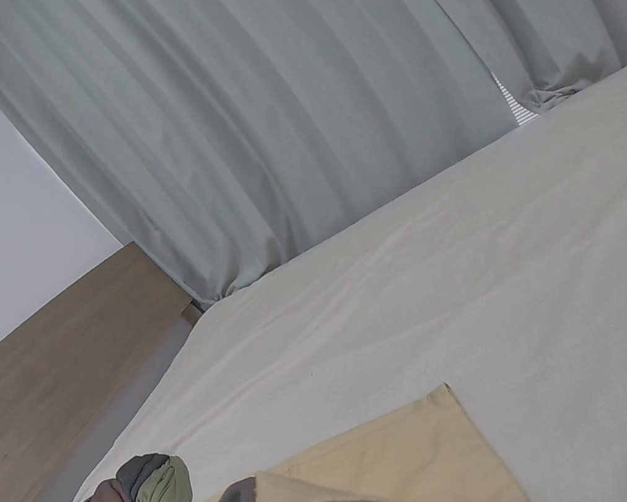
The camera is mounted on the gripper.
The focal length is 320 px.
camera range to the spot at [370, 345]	47.8 centimeters.
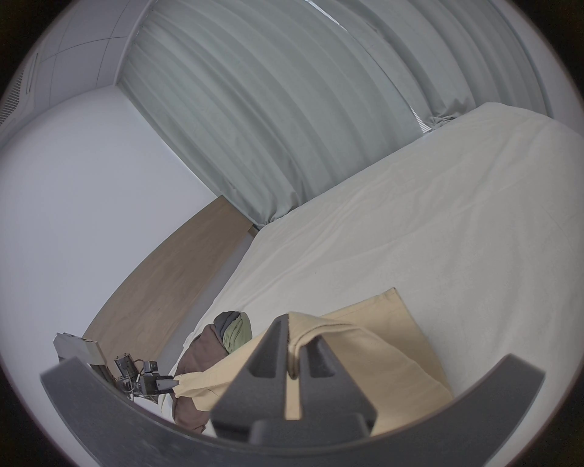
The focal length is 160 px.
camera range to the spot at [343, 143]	84.0 centimeters.
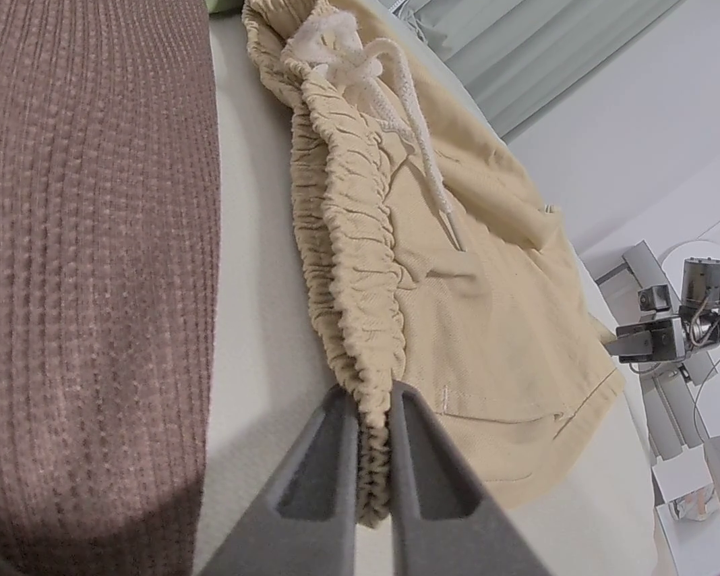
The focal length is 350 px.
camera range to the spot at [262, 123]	11.3 centimeters.
